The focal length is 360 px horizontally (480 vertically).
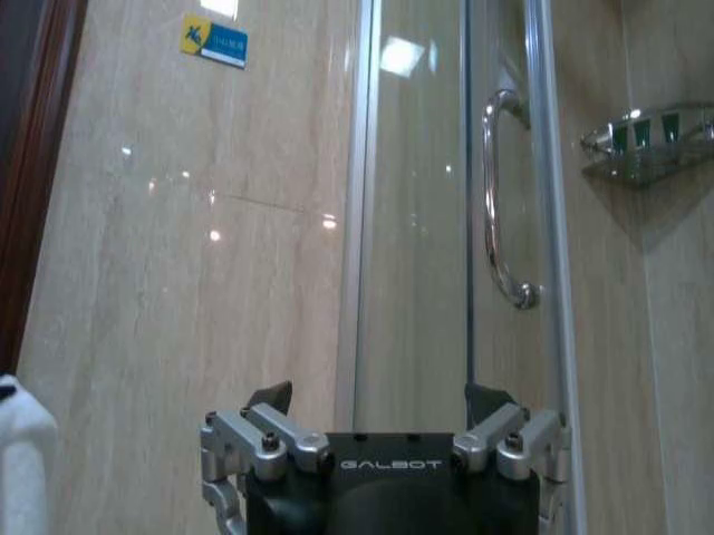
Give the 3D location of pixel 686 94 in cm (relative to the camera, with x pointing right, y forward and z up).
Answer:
(89.3, 100.0, 36.7)

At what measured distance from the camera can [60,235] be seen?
594 millimetres

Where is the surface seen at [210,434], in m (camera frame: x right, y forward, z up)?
(-0.065, 0.152, -0.052)

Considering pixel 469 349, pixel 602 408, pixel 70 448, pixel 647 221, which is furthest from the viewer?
pixel 647 221

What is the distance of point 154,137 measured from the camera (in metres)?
0.665

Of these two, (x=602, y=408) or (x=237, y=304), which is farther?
(x=602, y=408)

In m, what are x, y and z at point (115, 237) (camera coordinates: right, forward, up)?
(-0.427, 0.619, 0.044)

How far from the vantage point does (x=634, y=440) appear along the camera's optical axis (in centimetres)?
92.9

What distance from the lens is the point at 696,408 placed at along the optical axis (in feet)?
2.940

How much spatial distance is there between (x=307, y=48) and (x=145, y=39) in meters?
0.315

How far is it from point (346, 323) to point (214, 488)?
55.2cm

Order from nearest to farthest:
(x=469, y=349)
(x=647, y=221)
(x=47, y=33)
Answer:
(x=469, y=349), (x=47, y=33), (x=647, y=221)

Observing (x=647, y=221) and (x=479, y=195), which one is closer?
(x=479, y=195)

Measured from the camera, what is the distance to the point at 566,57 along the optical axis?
1075 millimetres

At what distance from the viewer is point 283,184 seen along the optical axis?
728 millimetres

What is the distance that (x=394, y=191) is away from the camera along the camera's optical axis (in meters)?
0.744

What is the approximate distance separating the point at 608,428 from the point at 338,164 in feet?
2.723

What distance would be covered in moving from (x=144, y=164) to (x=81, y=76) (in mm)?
158

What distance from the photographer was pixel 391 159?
2.489 feet

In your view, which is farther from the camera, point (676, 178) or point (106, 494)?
point (676, 178)

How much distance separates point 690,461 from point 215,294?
1.146 metres

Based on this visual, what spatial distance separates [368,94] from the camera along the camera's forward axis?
0.791 m

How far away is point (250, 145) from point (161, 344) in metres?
0.325
